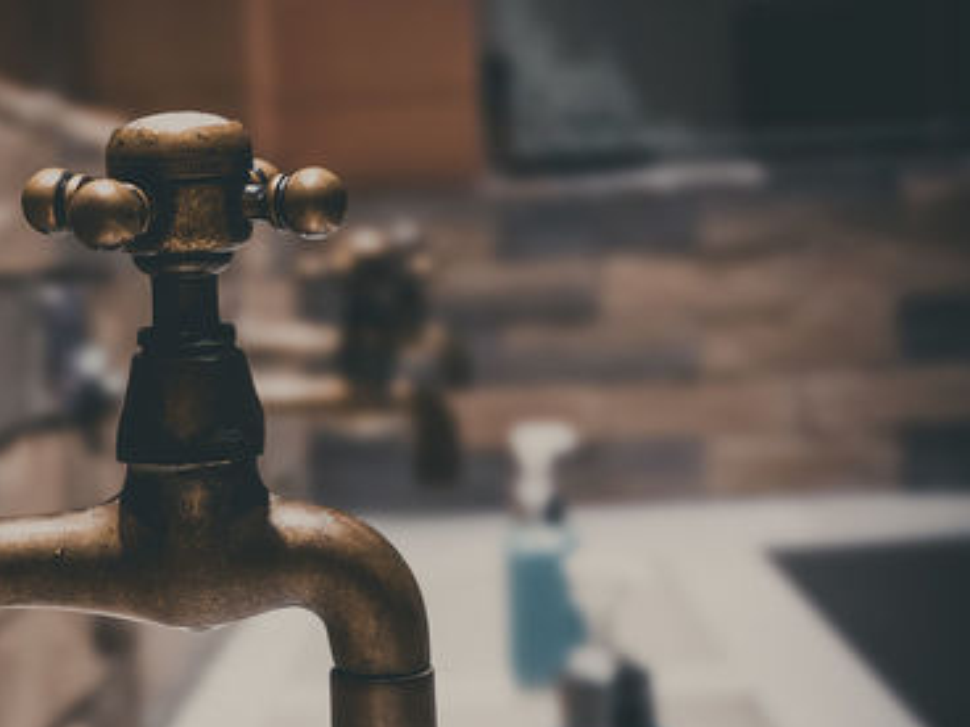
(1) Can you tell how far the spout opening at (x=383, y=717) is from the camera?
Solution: Approximately 419 mm.
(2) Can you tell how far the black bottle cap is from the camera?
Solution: Approximately 626 mm.
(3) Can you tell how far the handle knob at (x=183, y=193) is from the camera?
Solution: Approximately 403 mm.
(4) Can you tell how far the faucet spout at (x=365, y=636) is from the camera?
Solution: Approximately 422 mm.
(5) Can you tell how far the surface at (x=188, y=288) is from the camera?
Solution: Approximately 422 mm.
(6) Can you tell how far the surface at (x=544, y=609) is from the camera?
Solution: Approximately 857 mm.
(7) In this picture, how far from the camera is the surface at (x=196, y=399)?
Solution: Maybe 422 mm.
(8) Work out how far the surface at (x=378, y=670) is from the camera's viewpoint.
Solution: 422 mm.
